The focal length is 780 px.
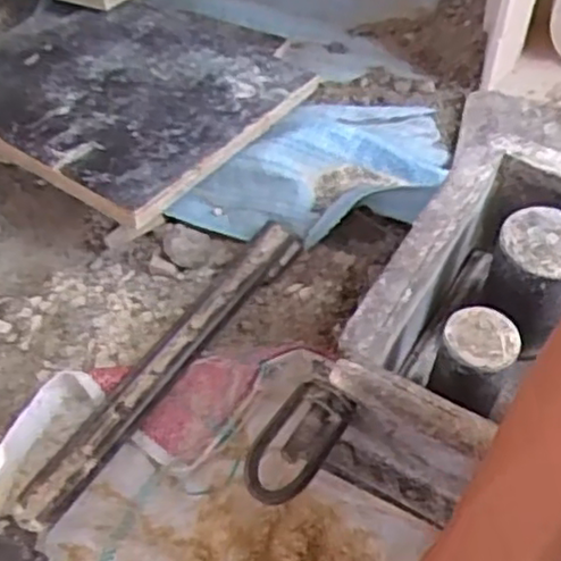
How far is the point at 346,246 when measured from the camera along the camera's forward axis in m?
0.642

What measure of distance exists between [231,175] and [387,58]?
0.225 meters

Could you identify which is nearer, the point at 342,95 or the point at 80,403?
the point at 80,403

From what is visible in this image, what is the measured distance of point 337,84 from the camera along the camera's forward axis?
2.460 ft

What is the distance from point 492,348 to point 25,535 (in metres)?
0.304

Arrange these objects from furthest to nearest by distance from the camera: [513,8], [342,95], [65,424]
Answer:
[342,95]
[513,8]
[65,424]

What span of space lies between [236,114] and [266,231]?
0.107 m

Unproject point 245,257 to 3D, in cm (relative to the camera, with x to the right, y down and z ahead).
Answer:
(-2.7, -1.8, 61.4)

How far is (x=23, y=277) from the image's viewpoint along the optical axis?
2.064ft

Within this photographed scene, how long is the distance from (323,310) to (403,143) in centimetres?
18.4

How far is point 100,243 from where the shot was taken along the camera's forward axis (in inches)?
25.45

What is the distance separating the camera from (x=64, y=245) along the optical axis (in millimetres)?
649

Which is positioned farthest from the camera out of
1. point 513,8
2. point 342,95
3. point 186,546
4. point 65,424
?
point 342,95

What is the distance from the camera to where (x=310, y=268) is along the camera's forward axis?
2.060ft

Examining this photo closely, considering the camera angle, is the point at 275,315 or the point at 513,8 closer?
the point at 275,315

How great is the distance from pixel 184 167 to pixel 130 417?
20.0 centimetres

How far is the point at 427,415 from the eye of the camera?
1.355ft

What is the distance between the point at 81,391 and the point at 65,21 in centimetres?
37.4

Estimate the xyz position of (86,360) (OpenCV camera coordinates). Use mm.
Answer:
(-142, 59, 573)

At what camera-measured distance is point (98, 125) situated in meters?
0.637

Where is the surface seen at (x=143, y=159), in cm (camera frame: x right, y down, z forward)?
(-10.7, -9.5, 61.3)

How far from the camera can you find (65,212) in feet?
2.194

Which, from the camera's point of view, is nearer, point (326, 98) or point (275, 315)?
point (275, 315)
